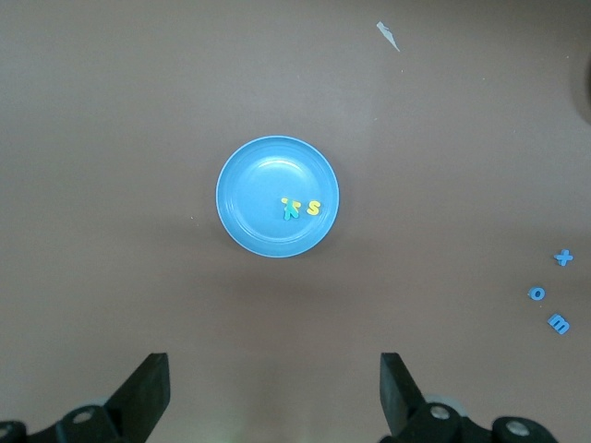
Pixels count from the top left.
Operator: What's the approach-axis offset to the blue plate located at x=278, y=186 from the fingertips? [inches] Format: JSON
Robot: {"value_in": 17.2}
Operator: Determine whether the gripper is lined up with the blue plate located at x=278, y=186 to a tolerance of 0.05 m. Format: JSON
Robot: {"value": false}
